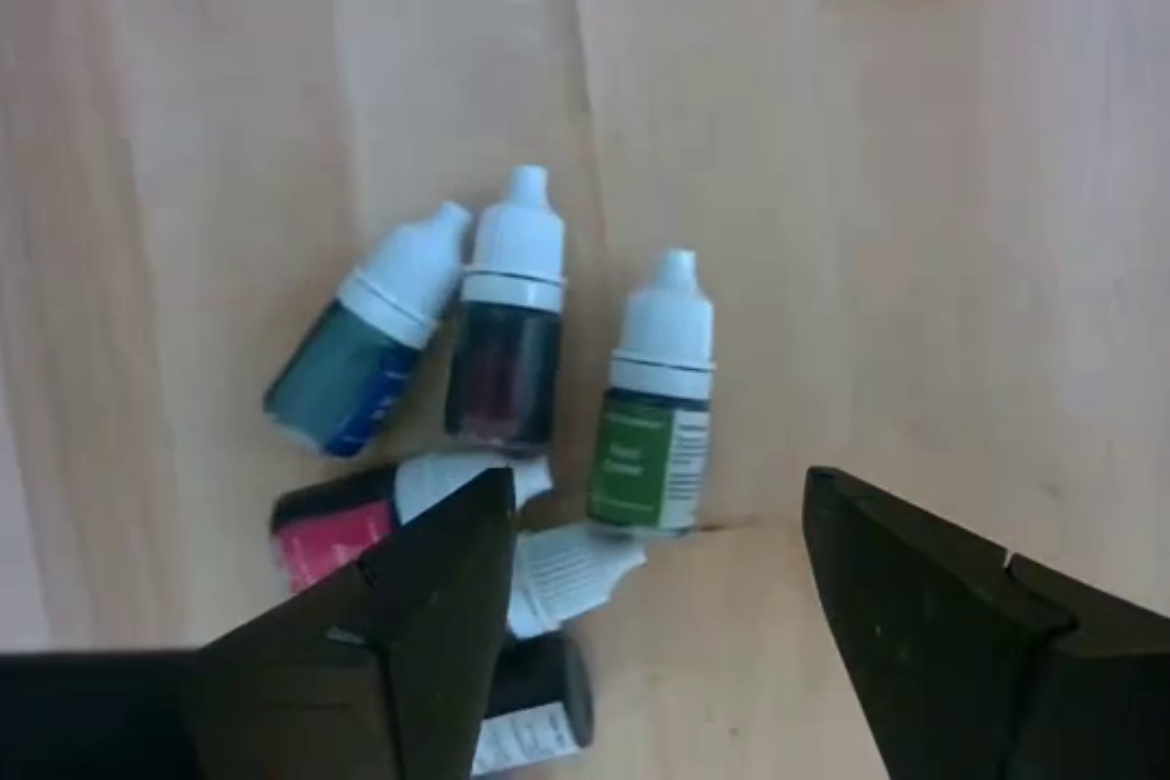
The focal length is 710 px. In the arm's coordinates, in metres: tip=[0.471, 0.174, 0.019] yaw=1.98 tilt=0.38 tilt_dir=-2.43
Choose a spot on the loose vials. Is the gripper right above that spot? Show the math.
Loose vials: pixel (508, 412)
Spot straight below the gripper: (675, 499)
Offset right in the image ≈ -0.028 m
Offset up in the image ≈ 0.014 m
Image right, in the arm's axes = (cos(yaw), sin(yaw)) = (cos(1.98), sin(1.98)) = (-0.398, 0.917)
Image up, in the arm's axes = (-sin(yaw), cos(yaw)) = (-0.917, -0.398)
Move = offset right · image right + offset up · image up = -0.028 · (-0.398, 0.917) + 0.014 · (-0.917, -0.398) = (-0.002, -0.031) m
New position = tip + move = (0.471, 0.174) + (-0.002, -0.031) = (0.469, 0.143) m
Length of the move = √((-0.002)² + (-0.031)²) = 0.031 m
Lined up (within 0.02 m)? 0.031 ≥ 0.02, so no
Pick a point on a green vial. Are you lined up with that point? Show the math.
Green vial: pixel (644, 423)
Spot straight below the gripper: (675, 499)
Offset right in the image ≈ -0.006 m
Offset up in the image ≈ 0.012 m
Image right, in the arm's axes = (cos(yaw), sin(yaw)) = (cos(1.98), sin(1.98)) = (-0.398, 0.917)
Image up, in the arm's axes = (-sin(yaw), cos(yaw)) = (-0.917, -0.398)
Move = offset right · image right + offset up · image up = -0.006 · (-0.398, 0.917) + 0.012 · (-0.917, -0.398) = (-0.009, -0.010) m
New position = tip + move = (0.471, 0.174) + (-0.009, -0.010) = (0.462, 0.164) m
Length of the move = √((-0.009)² + (-0.010)²) = 0.013 m
Lined up (within 0.02 m)? 0.013 < 0.02, so yes
